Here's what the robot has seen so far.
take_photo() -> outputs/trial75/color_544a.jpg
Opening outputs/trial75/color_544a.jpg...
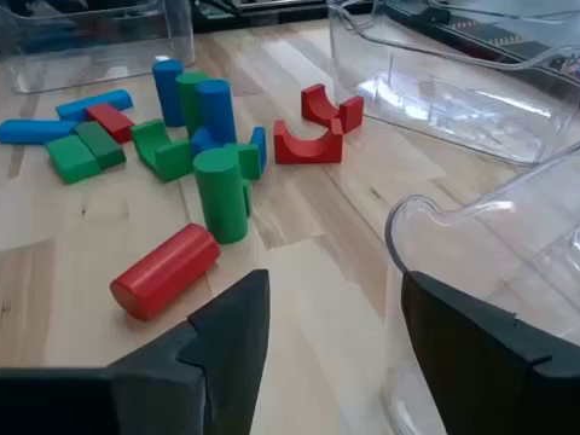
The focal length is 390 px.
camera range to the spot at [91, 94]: 0.491 m
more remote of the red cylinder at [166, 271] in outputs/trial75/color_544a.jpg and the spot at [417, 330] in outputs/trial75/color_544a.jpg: the red cylinder at [166, 271] in outputs/trial75/color_544a.jpg
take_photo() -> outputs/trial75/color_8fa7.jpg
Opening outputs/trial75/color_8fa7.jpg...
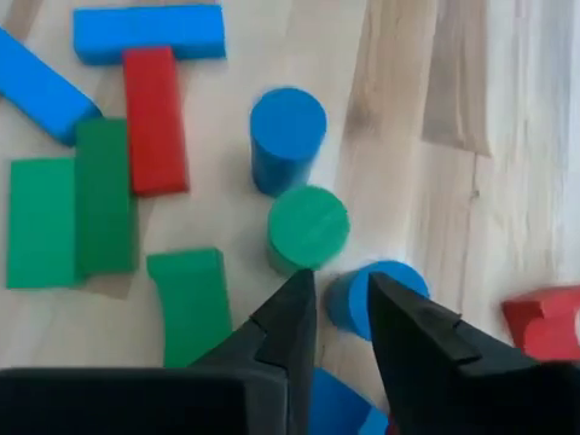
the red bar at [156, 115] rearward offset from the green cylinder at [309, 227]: 0.052 m
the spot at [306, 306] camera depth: 0.085 m
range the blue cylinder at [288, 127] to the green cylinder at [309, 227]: 0.039 m
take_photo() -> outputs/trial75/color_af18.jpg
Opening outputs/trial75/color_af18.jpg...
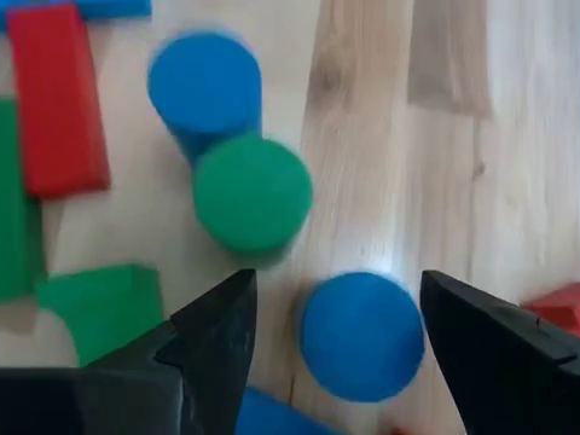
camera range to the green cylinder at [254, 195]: 0.099 m
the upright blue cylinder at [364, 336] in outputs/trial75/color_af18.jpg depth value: 0.091 m
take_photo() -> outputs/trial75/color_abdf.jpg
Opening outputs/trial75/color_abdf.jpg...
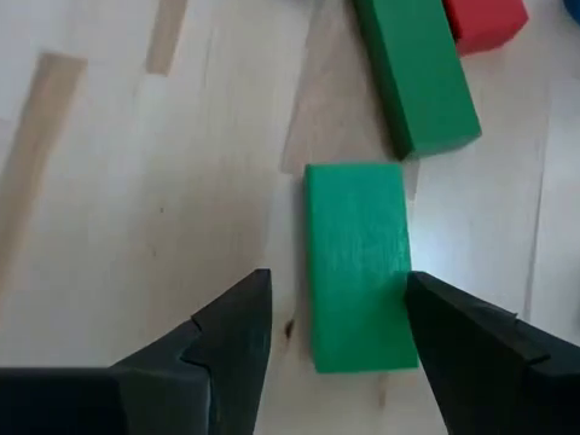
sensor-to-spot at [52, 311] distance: 0.123 m
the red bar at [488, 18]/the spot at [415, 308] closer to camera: the spot at [415, 308]
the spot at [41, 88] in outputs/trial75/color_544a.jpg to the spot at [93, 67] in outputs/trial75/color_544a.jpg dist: 0.068 m
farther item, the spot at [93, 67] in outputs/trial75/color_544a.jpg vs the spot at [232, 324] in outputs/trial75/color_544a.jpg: the spot at [93, 67] in outputs/trial75/color_544a.jpg
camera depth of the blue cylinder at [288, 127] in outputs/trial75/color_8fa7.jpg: 0.148 m
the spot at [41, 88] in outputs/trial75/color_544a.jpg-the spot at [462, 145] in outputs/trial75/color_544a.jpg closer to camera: the spot at [462, 145] in outputs/trial75/color_544a.jpg
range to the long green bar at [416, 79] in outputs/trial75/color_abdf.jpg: 0.120 m
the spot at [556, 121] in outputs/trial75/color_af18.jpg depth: 0.168 m
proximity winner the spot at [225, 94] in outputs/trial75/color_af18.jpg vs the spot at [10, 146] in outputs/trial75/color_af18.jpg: the spot at [225, 94] in outputs/trial75/color_af18.jpg
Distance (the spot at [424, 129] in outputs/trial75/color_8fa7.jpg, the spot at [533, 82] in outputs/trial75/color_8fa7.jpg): 0.078 m
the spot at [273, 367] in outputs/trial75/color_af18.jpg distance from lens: 0.146 m
